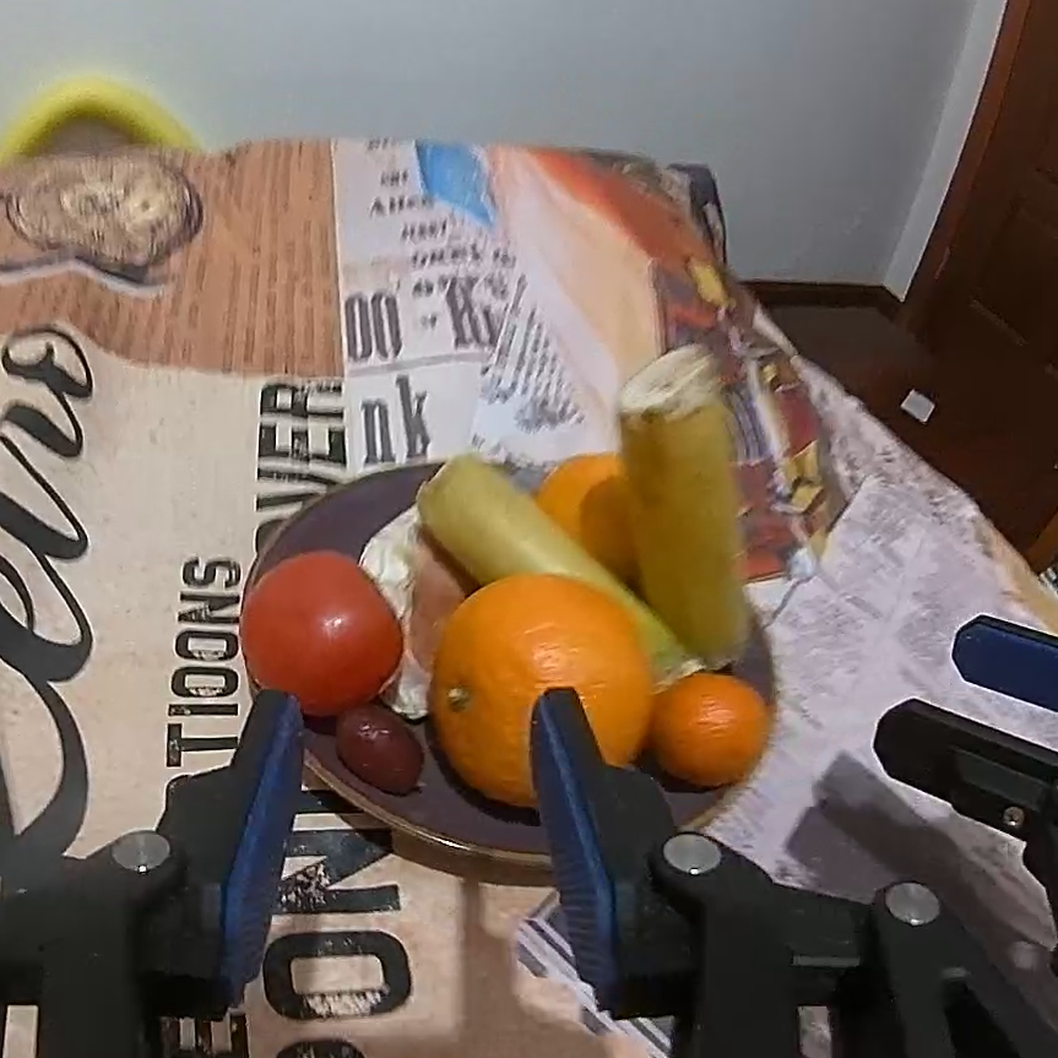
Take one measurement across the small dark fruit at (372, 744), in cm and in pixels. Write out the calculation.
Physical size ≈ 2.8 cm
Edge pixels: (342, 719), (418, 781)
Size in pixels = √((418 − 342)² + (781 − 719)²) = 98 px
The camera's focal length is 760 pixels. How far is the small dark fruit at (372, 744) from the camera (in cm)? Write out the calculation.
Distance from the camera = focal length × physical size / size in pixels = 760 × 2.8 / 98 = 21.7 cm
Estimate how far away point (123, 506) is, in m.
0.30
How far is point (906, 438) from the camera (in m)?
1.47
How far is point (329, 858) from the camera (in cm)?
20.6
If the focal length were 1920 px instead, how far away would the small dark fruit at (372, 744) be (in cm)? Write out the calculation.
Distance from the camera = focal length × physical size / size in pixels = 1920 × 2.8 / 98 = 54.9 cm
